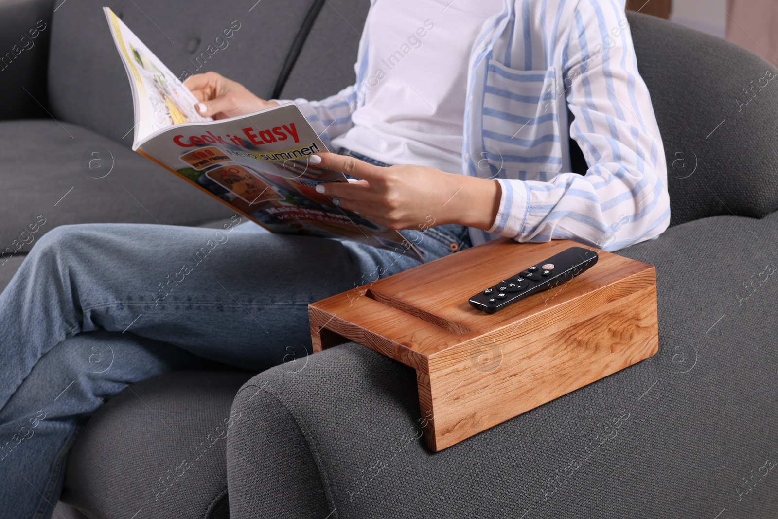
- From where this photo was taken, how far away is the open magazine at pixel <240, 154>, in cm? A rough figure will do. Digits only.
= 100
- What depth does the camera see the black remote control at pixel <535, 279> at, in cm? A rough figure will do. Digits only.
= 93
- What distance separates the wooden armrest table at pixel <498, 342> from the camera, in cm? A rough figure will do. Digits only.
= 88
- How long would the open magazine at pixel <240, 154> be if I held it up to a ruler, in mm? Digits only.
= 414
